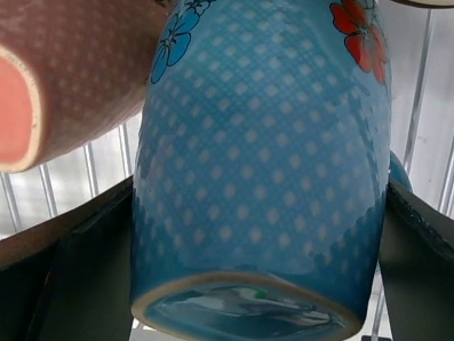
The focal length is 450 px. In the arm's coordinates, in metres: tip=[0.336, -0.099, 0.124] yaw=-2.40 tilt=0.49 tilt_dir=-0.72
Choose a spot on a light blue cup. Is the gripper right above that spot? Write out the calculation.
Light blue cup: at (263, 168)
Going straight down, the gripper lands at: (265, 184)
Gap right in the image ~ 0.004 m
Gap up in the image ~ 0.029 m
Image right, in the arm's axes = (cos(yaw), sin(yaw)) = (cos(-2.40), sin(-2.40)) = (-0.737, -0.675)
Image up, in the arm's axes = (-sin(yaw), cos(yaw)) = (0.675, -0.737)
Move = gap right * image right + gap up * image up = 0.004 * (-0.737, -0.675) + 0.029 * (0.675, -0.737) = (0.017, -0.024) m
New position = tip + move = (0.336, -0.099) + (0.017, -0.024) = (0.353, -0.123) m
Length of the move = sqrt(0.017**2 + (-0.024)**2) = 0.029 m
Lined up (within 0.02 m)? 0.029 >= 0.02, so no
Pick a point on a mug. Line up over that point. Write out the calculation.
Mug: at (34, 64)
Going straight down, the gripper lands at: (265, 184)
Gap right in the image ~ -0.061 m
Gap up in the image ~ 0.045 m
Image right, in the arm's axes = (cos(yaw), sin(yaw)) = (cos(-2.40), sin(-2.40)) = (-0.737, -0.675)
Image up, in the arm's axes = (-sin(yaw), cos(yaw)) = (0.675, -0.737)
Move = gap right * image right + gap up * image up = -0.061 * (-0.737, -0.675) + 0.045 * (0.675, -0.737) = (0.075, 0.008) m
New position = tip + move = (0.336, -0.099) + (0.075, 0.008) = (0.411, -0.091) m
Length of the move = sqrt(0.075**2 + 0.008**2) = 0.075 m
Lined up already (within 0.02 m)? 0.075 >= 0.02, so no
